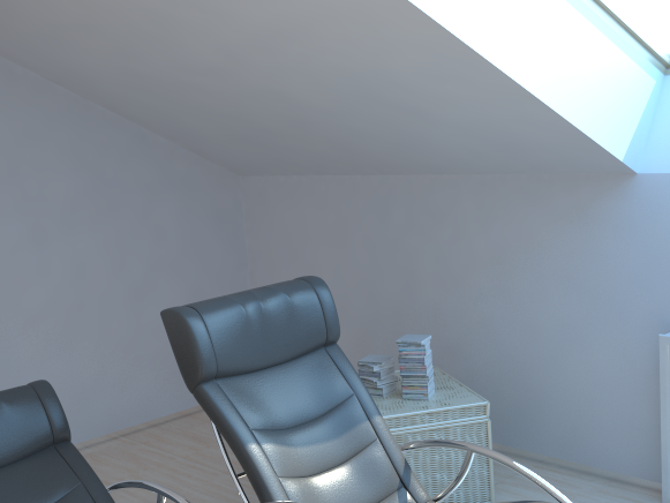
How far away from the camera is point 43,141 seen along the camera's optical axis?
5.83m

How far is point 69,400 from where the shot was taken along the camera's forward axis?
6029 millimetres

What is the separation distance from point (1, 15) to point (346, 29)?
193 cm

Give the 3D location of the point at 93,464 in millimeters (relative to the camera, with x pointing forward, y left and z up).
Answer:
(5810, 1397, -1235)

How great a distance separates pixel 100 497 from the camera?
372cm

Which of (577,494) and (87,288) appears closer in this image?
(577,494)

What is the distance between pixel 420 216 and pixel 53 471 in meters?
2.69

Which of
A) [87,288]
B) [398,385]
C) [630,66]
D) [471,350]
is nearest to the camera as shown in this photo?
[630,66]

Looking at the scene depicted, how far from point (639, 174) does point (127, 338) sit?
320 centimetres

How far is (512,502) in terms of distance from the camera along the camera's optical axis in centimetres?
361

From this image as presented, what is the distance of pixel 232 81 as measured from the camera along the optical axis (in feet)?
16.4

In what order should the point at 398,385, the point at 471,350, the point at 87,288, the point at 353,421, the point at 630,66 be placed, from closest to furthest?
the point at 353,421, the point at 630,66, the point at 398,385, the point at 471,350, the point at 87,288

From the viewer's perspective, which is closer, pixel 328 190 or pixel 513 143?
pixel 513 143

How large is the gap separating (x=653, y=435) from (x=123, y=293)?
317 centimetres

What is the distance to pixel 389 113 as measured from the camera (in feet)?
15.9

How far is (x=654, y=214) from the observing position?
473 centimetres

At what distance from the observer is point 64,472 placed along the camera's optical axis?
3791mm

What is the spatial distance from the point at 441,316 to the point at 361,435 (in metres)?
1.90

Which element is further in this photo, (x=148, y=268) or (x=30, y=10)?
(x=148, y=268)

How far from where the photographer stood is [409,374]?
4.90 metres

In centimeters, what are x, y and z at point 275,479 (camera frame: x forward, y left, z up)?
(360, 21, -81)

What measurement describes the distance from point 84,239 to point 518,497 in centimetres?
290

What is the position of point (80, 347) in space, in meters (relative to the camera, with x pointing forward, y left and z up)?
(6.06, 1.54, -0.58)
